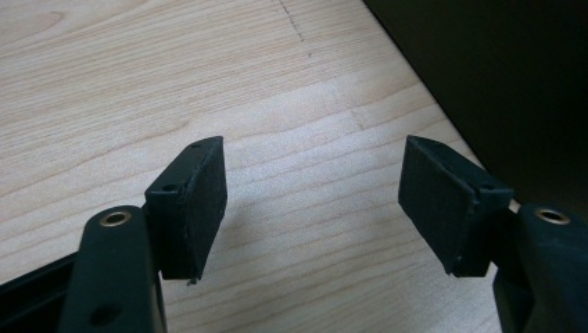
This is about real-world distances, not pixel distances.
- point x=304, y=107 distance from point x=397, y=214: 2.4 in
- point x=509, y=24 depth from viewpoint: 3.6 in
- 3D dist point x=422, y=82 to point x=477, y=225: 3.6 in
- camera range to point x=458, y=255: 2.9 in
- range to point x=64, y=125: 5.1 in
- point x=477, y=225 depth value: 2.7 in
